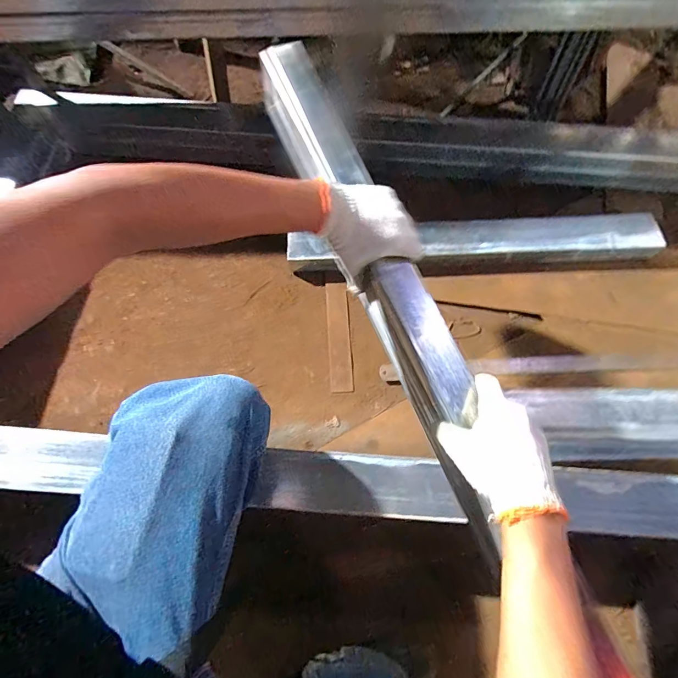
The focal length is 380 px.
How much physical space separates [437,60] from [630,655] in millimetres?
1542

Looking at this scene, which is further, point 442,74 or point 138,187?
point 442,74

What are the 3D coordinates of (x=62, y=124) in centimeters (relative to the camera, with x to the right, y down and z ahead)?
(-76.3, -59.0, 104.6)

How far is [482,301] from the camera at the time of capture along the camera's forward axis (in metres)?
0.94

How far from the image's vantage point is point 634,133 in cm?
117.3

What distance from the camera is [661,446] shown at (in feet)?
2.43

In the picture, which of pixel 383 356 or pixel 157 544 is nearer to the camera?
pixel 157 544

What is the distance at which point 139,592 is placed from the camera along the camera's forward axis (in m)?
0.41

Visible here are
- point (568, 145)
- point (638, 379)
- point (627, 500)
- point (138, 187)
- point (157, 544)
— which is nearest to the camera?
point (138, 187)

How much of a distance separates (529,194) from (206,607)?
1.19 metres

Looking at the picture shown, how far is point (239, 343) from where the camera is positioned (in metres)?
0.90

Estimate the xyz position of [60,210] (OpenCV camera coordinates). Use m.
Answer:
(-0.200, -0.093, 0.273)

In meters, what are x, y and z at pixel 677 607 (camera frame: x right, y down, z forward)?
(0.594, 0.472, 0.666)

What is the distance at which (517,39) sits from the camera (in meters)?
1.09

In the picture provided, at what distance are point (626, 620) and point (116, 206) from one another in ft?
3.36

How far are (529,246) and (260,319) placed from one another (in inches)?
27.29

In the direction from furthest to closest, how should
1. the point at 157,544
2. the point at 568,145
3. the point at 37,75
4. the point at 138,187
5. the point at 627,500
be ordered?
the point at 37,75 → the point at 568,145 → the point at 627,500 → the point at 157,544 → the point at 138,187

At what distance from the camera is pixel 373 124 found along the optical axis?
0.95 meters

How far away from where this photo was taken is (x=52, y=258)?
0.28 meters

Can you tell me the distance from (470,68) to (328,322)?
943 millimetres

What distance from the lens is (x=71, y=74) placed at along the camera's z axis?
116.8 centimetres

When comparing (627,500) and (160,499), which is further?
(627,500)

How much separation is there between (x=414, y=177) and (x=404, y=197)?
63 millimetres
